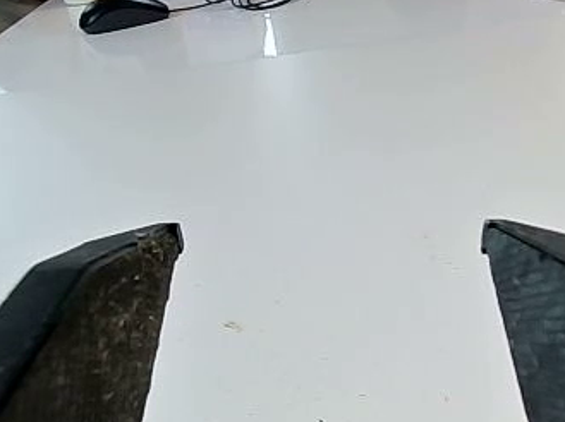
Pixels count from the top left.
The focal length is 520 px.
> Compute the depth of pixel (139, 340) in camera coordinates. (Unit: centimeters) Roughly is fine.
about 8 cm
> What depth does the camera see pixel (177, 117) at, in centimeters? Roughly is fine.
about 44 cm
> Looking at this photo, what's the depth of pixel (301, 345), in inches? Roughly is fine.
about 9 in
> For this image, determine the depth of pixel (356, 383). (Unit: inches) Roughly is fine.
about 8 in
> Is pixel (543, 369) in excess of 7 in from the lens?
no
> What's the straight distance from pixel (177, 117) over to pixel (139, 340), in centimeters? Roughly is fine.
about 37 cm
